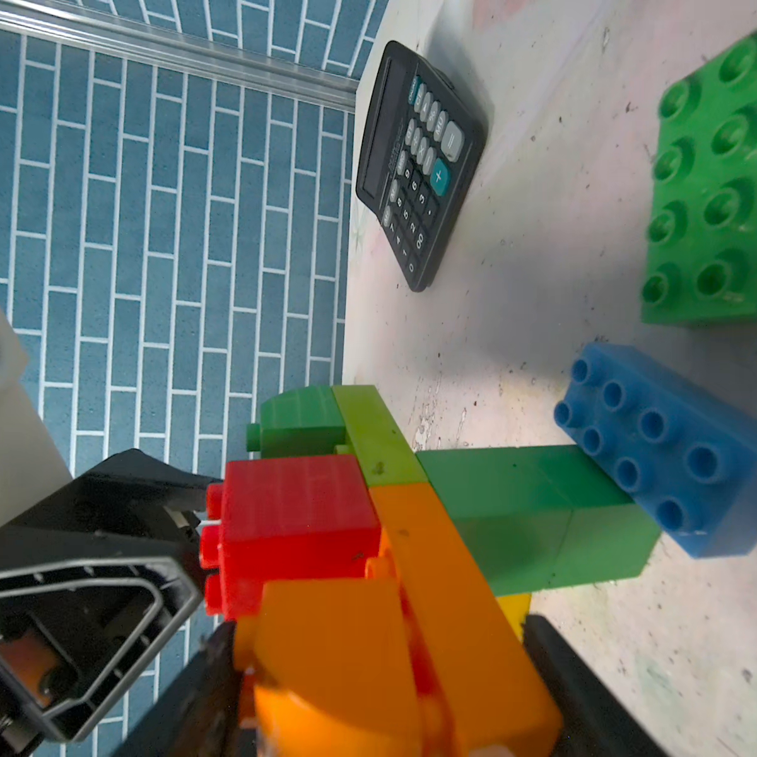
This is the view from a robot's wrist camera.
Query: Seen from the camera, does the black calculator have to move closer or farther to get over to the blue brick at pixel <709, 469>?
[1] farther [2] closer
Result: 2
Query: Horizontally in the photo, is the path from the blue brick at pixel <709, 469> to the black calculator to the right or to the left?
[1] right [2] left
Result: 2
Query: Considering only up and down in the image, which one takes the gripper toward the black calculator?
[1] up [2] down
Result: 1
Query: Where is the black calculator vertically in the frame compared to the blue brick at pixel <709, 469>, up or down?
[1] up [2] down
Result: 1
